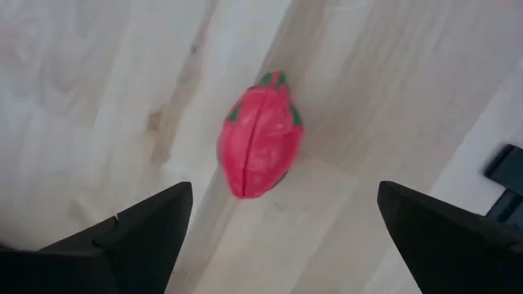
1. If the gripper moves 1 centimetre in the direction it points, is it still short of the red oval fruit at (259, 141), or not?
yes
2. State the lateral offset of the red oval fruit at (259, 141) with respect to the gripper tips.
1.2 centimetres left
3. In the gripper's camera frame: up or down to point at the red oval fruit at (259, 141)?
up
